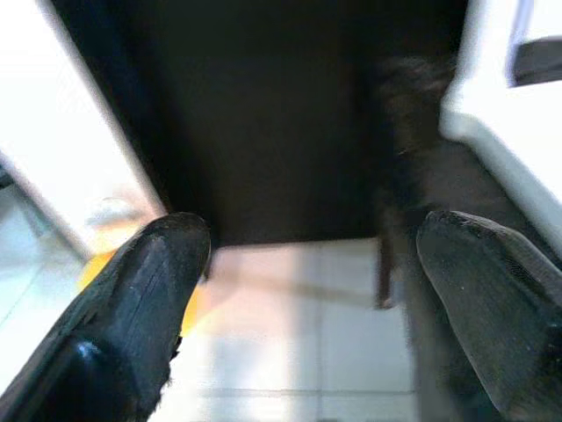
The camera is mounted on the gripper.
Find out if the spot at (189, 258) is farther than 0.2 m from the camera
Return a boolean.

false

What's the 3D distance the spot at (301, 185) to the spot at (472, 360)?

0.805 m

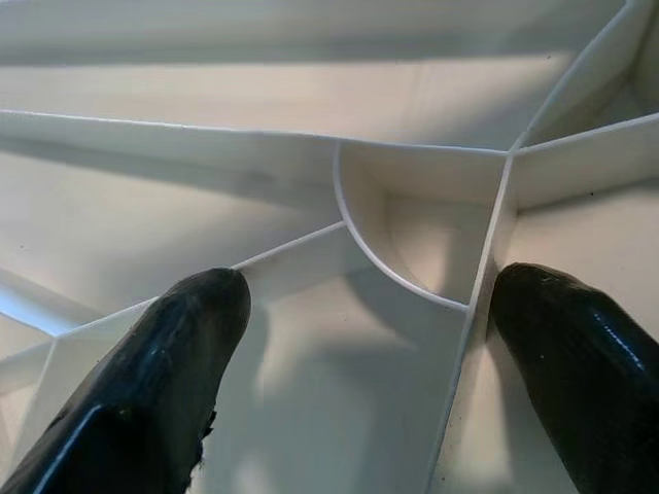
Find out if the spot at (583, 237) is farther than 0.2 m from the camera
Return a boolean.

false

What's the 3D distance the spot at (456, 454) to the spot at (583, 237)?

0.059 m

